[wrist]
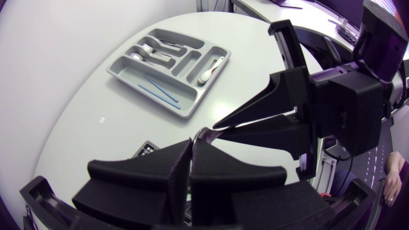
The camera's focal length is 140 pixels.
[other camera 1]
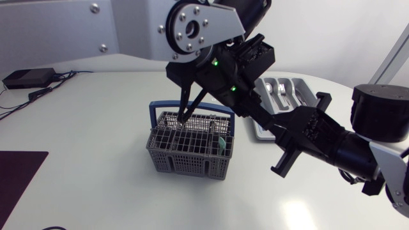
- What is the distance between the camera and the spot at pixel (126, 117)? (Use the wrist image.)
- 15.5 inches.
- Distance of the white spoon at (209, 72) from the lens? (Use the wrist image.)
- 17.6 inches.
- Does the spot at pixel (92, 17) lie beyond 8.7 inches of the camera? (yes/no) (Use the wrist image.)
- Yes.
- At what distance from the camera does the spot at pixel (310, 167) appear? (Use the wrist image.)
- 4.2 inches.
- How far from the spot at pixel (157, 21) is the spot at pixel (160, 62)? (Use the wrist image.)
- 18.7 inches.
